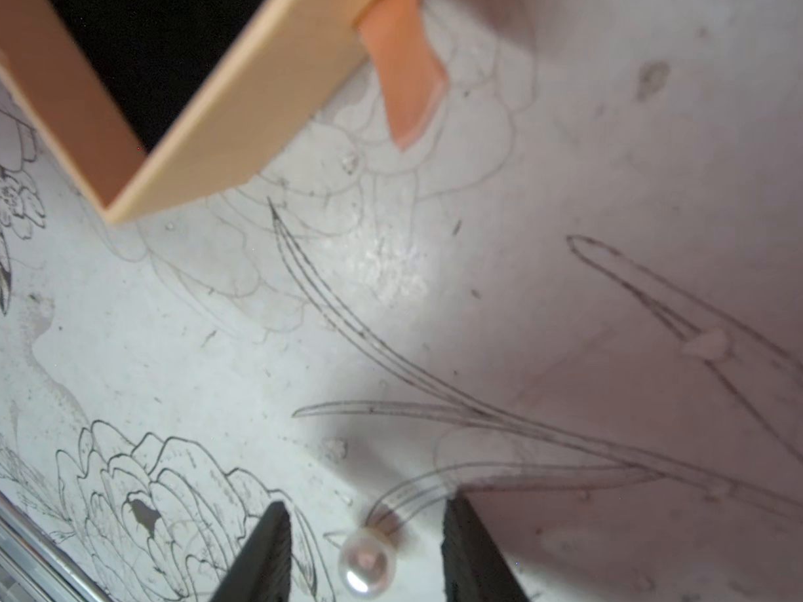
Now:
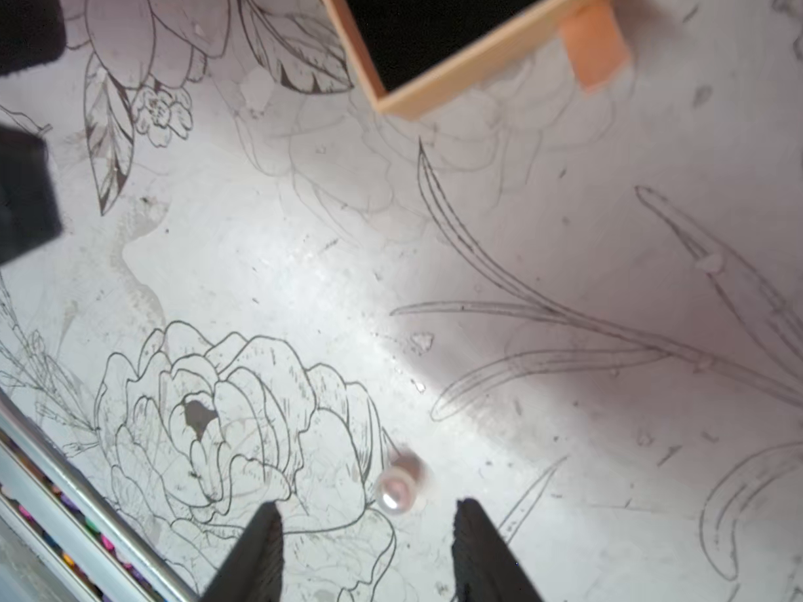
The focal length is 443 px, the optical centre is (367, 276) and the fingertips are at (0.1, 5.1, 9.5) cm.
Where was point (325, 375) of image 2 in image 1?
[246, 481]
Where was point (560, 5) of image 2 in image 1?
[290, 11]
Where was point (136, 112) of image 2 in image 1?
out of view
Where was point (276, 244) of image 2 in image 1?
[158, 338]
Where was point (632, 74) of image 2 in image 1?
[530, 61]
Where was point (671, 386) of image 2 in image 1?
[671, 518]
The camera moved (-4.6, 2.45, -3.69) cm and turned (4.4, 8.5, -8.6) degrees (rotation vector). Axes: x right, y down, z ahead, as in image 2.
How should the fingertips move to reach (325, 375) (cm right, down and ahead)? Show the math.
Match in image 1: (246, 481)
Lens distortion: small
Corrected for the turn = (246, 481) rotated by (-4.4, -8.5, 8.6) degrees = (130, 510)
Shift in x = 130 − 325 = -195 px
Pixels from centre = 130 − 367 = -237 px
Depth = (focal length × move right − pixels from centre × move ahead) / shift = (443 × (-4.6) − (-237) × (-3.69)) / (-195) = (-2037.8 − 874.53) / (-195) = -2912.33 / (-195) = 14.9 cm
Right of the camera ≈ -1.4 cm
Down from the camera ≈ 3.1 cm
Offset = (right, down, depth) − fingertips = (-1.4, 3.1, 14.9) − (0.1, 5.1, 9.5) = (-1.5, -2.0, 5.4) cm
Between the fingers? no
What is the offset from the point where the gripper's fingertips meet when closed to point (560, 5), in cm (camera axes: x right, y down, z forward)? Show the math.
Match in image 1: (290, 11)
Lens distortion: small
Corrected for the turn = (290, 11) rotated by (-4.4, -8.5, 8.6) degrees = (263, 35)
Shift in x = 263 − 560 = -297 px
Pixels from centre = 263 − 367 = -104 px
Depth = (focal length × move right − pixels from centre × move ahead) / shift = (443 × (-4.6) − (-104) × (-3.69)) / (-297) = (-2037.8 − 383.76) / (-297) = -2421.56 / (-297) = 8.2 cm
Right of the camera ≈ 3.6 cm
Down from the camera ≈ -4.7 cm
Offset = (right, down, depth) − fingertips = (3.6, -4.7, 8.2) − (0.1, 5.1, 9.5) = (3.5, -9.8, -1.3) cm
Between the fingers? no
